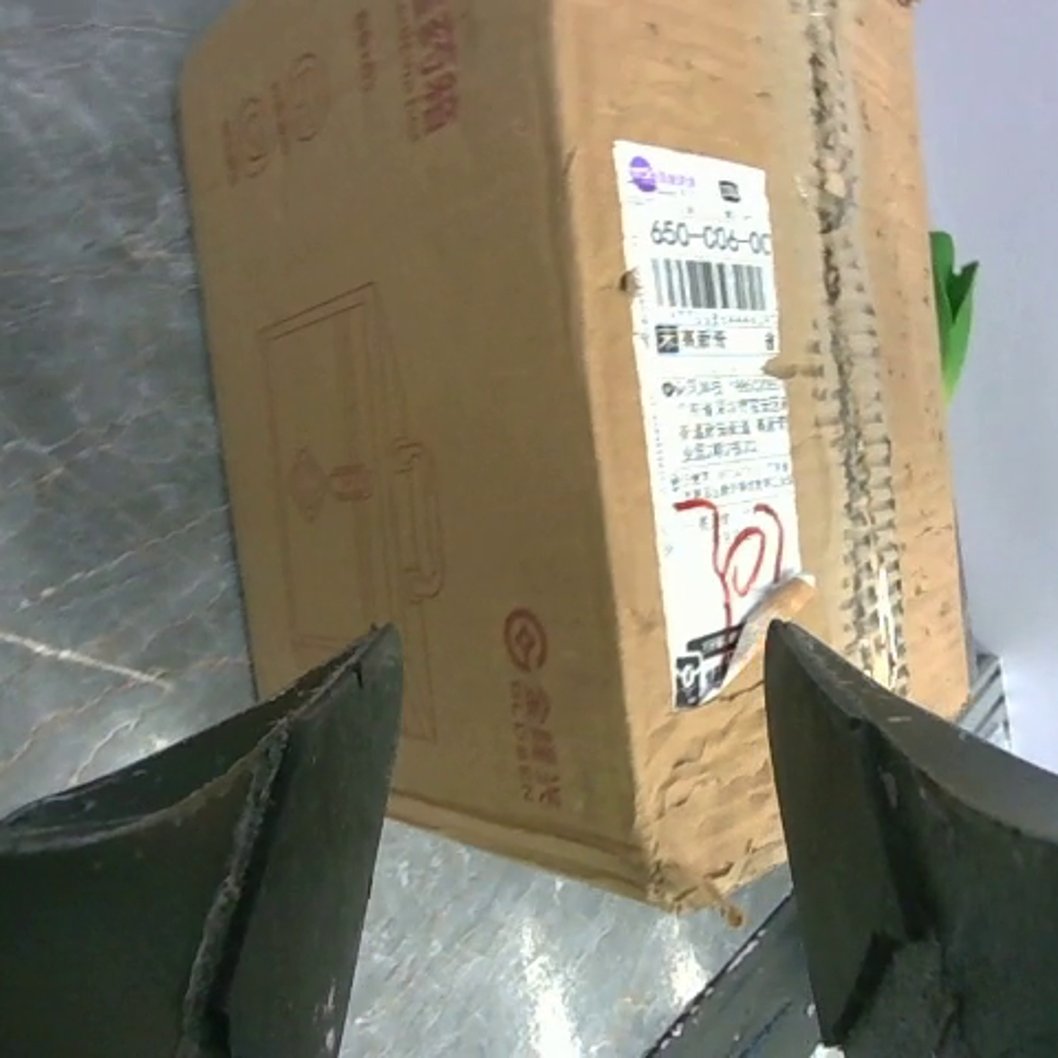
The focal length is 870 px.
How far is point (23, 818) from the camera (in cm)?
7.2
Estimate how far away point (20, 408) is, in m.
0.26
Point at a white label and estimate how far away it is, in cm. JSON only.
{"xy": [699, 263], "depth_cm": 20.3}
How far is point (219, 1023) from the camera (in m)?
0.08
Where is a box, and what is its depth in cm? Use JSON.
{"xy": [571, 342], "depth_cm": 17.8}
